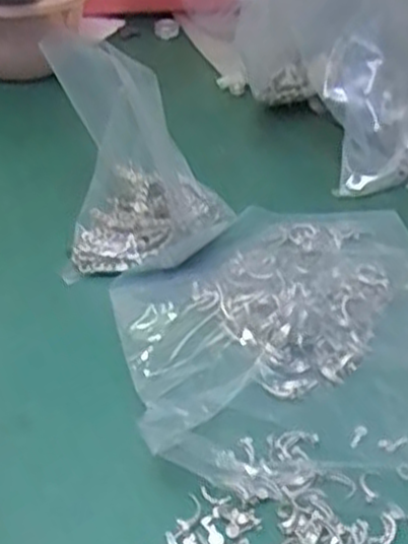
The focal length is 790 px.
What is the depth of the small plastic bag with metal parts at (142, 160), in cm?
53.6
